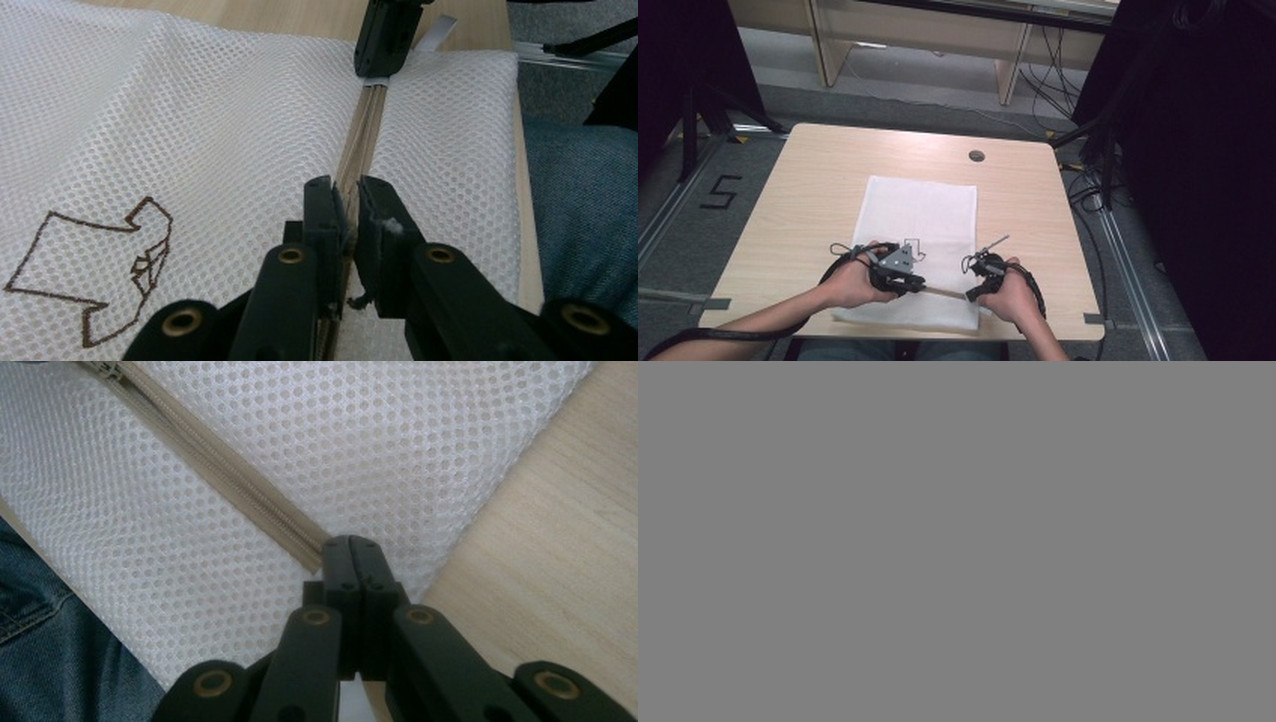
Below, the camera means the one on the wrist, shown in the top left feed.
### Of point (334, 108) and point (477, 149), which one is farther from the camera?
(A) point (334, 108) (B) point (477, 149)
(A)

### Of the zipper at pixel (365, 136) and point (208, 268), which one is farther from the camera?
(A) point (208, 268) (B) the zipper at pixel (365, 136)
(B)

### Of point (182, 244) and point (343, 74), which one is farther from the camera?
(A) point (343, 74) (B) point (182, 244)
(A)

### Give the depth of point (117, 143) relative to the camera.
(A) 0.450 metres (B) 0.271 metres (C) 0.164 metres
(C)

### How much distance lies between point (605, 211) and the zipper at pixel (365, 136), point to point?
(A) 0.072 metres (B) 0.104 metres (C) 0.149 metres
(C)

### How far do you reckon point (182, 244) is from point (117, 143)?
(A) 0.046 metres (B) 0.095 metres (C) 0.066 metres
(C)

